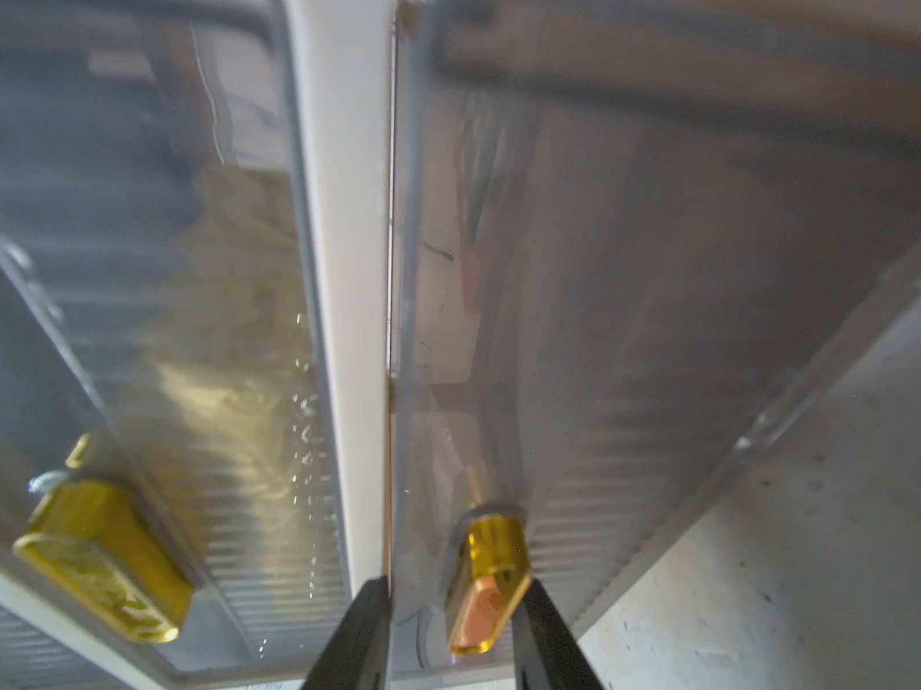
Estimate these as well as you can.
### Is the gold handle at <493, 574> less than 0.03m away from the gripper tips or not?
yes

